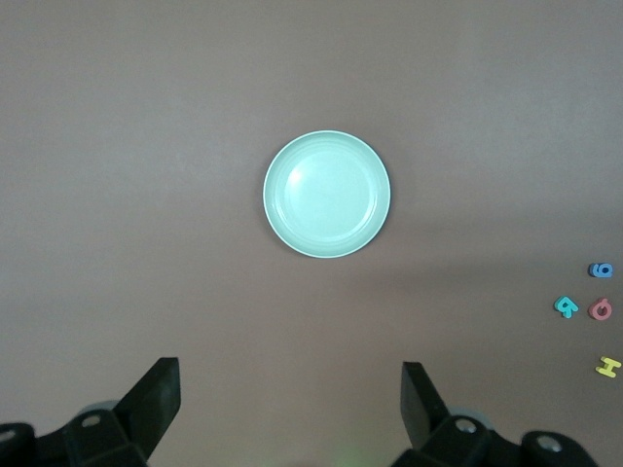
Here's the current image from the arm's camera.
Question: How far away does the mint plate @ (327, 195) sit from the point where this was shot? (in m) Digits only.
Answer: 0.611

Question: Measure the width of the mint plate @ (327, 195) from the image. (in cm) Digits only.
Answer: 20.1

